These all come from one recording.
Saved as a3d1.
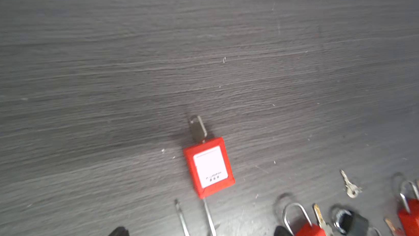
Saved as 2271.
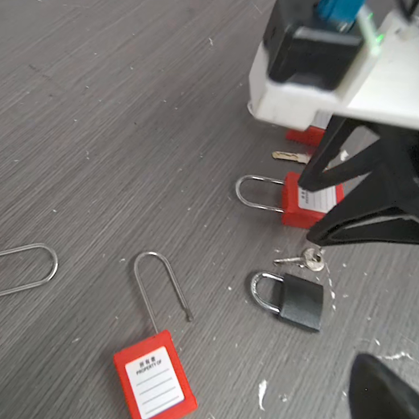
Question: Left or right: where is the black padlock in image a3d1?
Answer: Right.

